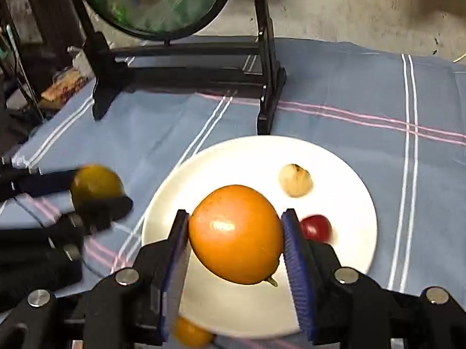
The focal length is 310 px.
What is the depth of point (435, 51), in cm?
89.8
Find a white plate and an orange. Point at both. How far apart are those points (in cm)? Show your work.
White plate: pixel (223, 307), depth ≈ 27.7 cm
Orange: pixel (235, 228), depth ≈ 10.1 cm
Difference across the image ≈ 13.9 cm
Depth difference = 27.7 − 10.1 = 17.6 cm
Total distance = √(difference across the image² + depth difference²) = √(13.9² + 17.6²) = 22.4 cm
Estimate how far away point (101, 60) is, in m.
0.56
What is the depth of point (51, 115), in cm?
126.5
